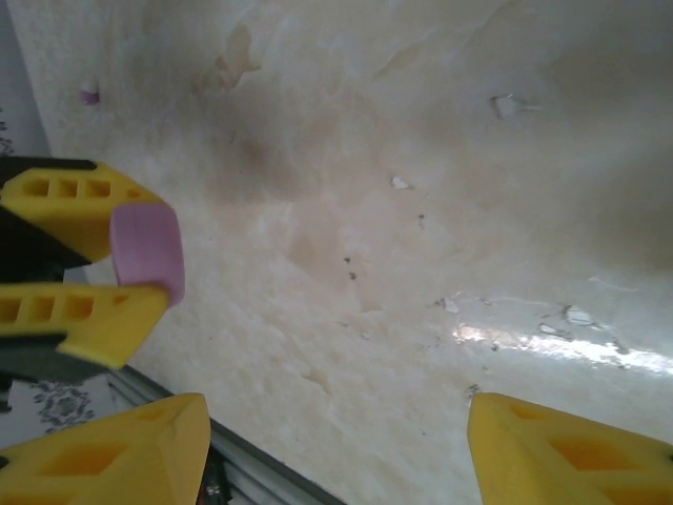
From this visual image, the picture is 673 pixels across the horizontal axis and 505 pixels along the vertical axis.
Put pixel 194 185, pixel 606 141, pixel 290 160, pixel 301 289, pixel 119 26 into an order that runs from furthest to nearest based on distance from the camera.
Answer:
pixel 119 26 > pixel 194 185 > pixel 301 289 > pixel 290 160 > pixel 606 141

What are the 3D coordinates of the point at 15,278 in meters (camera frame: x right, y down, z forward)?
(-0.142, 0.009, 0.180)

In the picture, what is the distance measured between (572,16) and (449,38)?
1.53 inches

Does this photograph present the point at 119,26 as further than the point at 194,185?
Yes

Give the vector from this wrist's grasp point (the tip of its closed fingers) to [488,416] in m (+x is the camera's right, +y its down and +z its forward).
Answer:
(0.030, -0.003, -0.011)

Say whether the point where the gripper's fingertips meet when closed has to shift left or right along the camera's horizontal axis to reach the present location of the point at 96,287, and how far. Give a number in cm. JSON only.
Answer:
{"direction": "left", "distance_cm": 9.3}

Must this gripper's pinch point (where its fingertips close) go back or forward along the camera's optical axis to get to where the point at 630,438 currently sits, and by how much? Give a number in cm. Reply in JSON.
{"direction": "back", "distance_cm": 2.4}

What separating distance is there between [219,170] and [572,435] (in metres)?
0.249

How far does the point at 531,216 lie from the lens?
5.40 inches

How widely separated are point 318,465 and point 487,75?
253mm

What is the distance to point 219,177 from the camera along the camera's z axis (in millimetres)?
274

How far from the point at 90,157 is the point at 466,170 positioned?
462mm

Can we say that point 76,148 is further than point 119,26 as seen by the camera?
Yes

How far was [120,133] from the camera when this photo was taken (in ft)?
1.253

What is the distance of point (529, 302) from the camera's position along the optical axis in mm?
145

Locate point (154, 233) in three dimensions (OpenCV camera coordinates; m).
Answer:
(-0.073, -0.010, 0.165)

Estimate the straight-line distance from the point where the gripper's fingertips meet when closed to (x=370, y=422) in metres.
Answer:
0.144

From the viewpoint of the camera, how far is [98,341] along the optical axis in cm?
15.1

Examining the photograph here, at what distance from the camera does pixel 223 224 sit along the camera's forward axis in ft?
0.940

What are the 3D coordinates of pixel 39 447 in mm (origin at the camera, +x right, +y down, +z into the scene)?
(-49, 31, 67)

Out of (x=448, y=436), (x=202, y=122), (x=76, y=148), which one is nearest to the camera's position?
(x=448, y=436)

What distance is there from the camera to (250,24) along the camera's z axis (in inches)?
8.42

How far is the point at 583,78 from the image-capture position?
0.385 ft

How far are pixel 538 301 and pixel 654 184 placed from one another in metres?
0.050

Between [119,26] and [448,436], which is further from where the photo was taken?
[119,26]

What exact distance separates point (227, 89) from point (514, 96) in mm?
171

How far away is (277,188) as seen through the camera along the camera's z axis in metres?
0.233
